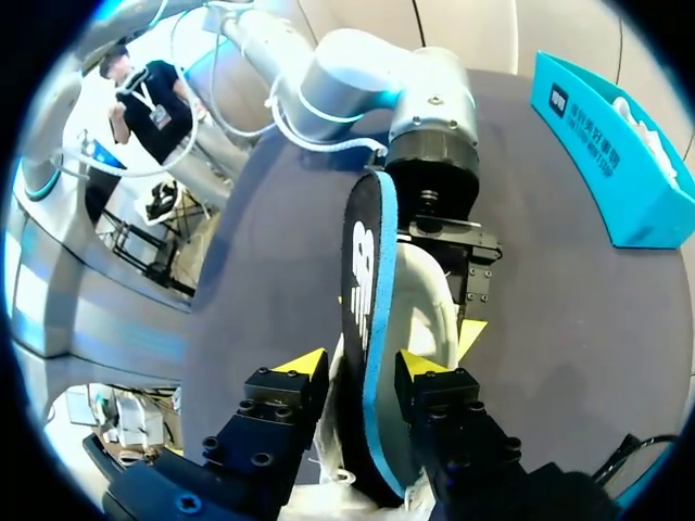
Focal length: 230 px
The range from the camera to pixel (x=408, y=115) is 18.3cm.
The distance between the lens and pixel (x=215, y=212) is 172.9cm.
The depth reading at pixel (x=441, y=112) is 16.9cm.
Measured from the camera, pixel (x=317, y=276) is 25.9cm away.
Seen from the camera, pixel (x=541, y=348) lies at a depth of 16.2cm.
